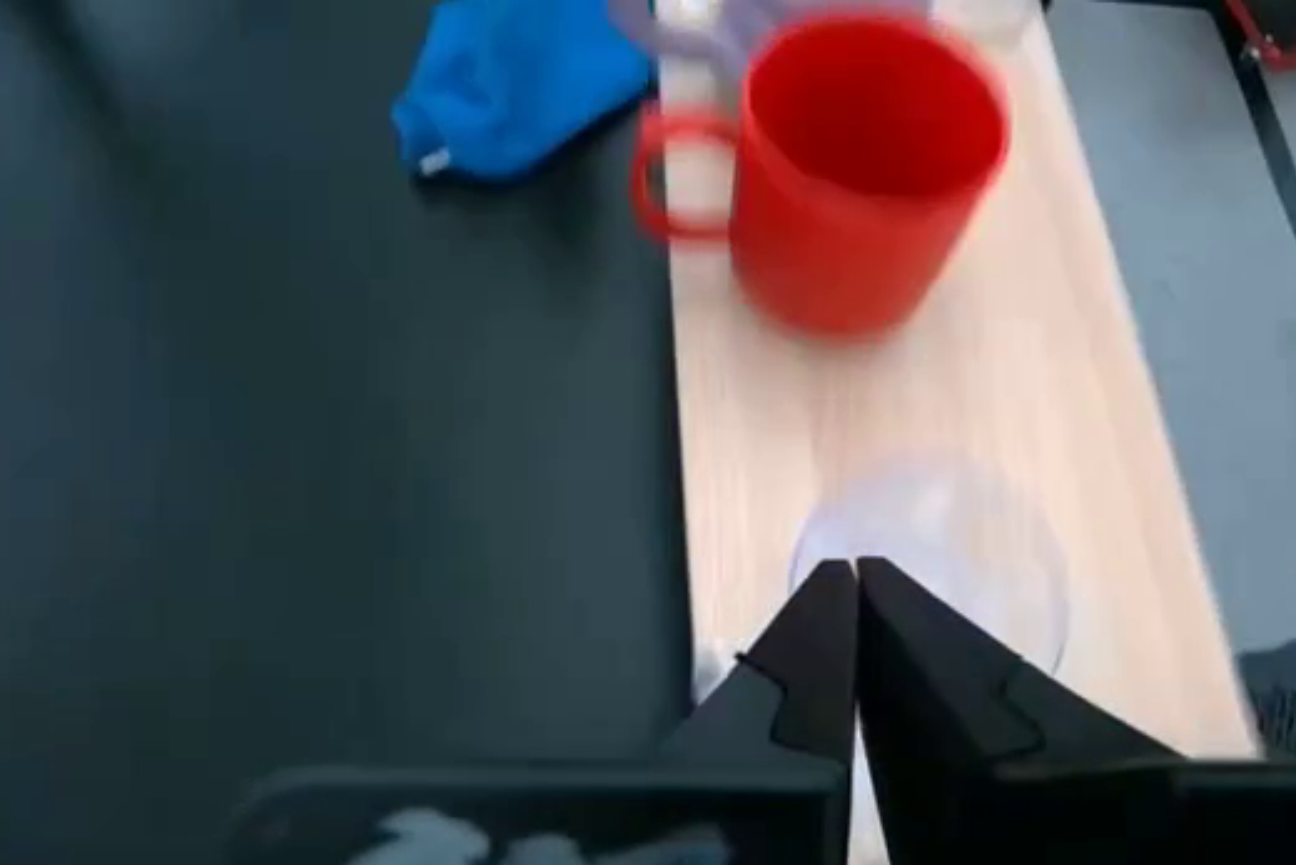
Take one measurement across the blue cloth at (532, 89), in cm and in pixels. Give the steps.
True size ≈ 14.4 cm
Endpoints: (405, 89), (641, 89)
Apparent size = 641 - 405 = 236 px
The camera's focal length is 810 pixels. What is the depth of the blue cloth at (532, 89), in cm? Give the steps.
Distance from the camera = focal length * true size / apparent size = 810 * 14.4 / 236 = 49.4 cm
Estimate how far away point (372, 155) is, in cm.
49.6
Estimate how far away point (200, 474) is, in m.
0.41
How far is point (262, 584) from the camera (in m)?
0.40
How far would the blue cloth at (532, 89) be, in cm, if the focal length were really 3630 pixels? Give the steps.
Distance from the camera = focal length * true size / apparent size = 3630 * 14.4 / 236 = 221.5 cm
